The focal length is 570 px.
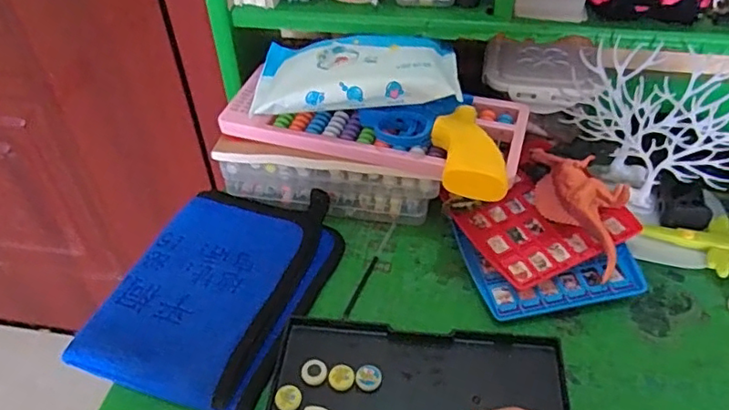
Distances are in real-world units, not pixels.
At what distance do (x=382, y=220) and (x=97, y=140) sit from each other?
54.4 centimetres

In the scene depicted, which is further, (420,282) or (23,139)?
(23,139)

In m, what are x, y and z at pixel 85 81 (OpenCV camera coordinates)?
(-0.387, -0.171, 0.789)

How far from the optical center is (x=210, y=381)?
396 millimetres

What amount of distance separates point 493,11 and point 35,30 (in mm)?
609

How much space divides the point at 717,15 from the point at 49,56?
784 mm

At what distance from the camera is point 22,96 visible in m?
0.838

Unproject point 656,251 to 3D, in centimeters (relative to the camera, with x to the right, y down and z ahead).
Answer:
(24.6, 3.9, 47.9)

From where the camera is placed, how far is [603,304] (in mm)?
449

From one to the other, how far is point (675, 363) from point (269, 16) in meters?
0.432

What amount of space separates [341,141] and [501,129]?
0.137 metres

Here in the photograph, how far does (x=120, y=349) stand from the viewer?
42.1 cm

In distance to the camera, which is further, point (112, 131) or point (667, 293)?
point (112, 131)

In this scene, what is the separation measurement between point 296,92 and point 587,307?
0.930 ft

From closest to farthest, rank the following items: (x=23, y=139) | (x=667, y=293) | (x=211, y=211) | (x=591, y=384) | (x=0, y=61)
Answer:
(x=591, y=384)
(x=667, y=293)
(x=211, y=211)
(x=0, y=61)
(x=23, y=139)

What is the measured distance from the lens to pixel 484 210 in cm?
50.7

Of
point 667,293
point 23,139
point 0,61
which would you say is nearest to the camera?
point 667,293

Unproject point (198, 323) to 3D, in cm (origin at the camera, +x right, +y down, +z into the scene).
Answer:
(-12.7, 9.1, 43.5)

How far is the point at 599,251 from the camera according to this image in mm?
461

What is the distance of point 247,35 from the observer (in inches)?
21.96

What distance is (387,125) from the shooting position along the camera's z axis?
0.471 metres

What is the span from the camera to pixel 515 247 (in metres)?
0.477

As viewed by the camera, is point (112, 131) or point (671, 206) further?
point (112, 131)
